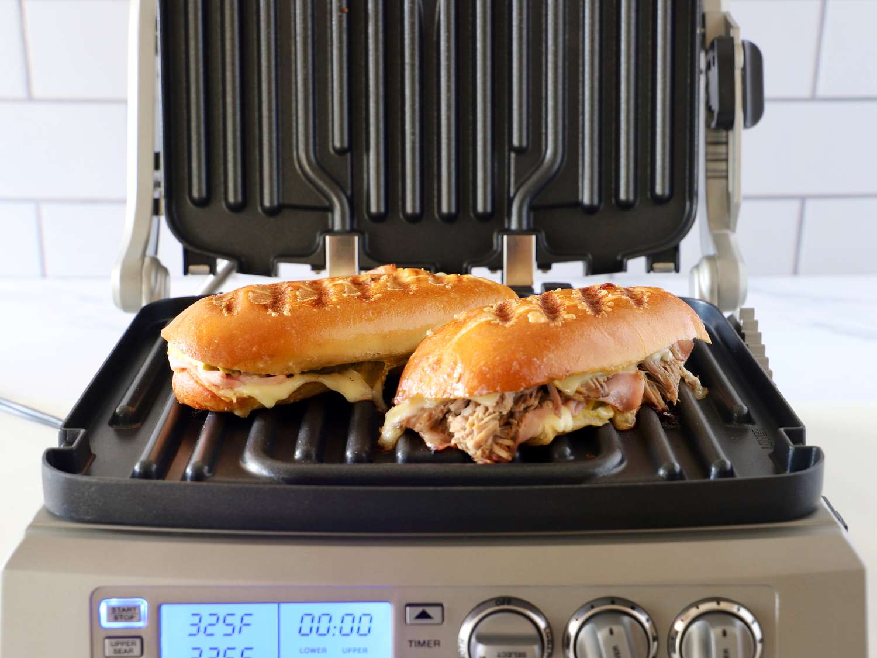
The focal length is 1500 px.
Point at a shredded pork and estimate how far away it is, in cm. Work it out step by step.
Position in the image: (553, 409)
Edges: (385, 430), (696, 377)
Size in the image = sqrt((696 - 385)^2 + (430 - 377)^2) = 315 px
True size: about 14.1 cm
Distance = focal length * true size / size in the image = 1500 * 14.1 / 315 = 67.1 cm
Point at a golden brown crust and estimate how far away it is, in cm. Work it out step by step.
Position in the image: (324, 319)
Edges: (169, 340), (514, 293)
Size in the image = sqrt((514 - 169)^2 + (340 - 293)^2) = 348 px
True size: about 16.6 cm
Distance = focal length * true size / size in the image = 1500 * 16.6 / 348 = 71.6 cm
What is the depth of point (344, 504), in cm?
61.9
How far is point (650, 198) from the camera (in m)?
0.907
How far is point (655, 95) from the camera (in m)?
0.900
